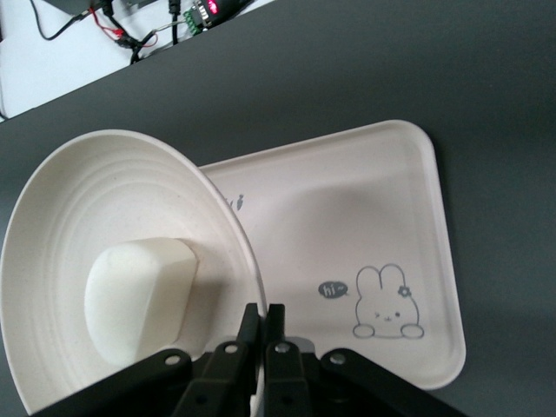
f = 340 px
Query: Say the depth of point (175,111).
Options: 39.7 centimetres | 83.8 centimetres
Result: 39.7 centimetres
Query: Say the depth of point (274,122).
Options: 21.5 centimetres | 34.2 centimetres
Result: 34.2 centimetres
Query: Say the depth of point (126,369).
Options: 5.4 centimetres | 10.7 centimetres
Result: 10.7 centimetres
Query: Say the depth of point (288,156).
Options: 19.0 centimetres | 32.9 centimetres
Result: 32.9 centimetres
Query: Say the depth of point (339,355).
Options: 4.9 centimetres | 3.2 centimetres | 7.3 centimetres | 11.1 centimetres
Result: 11.1 centimetres
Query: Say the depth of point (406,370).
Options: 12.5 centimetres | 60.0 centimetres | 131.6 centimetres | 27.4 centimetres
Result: 27.4 centimetres
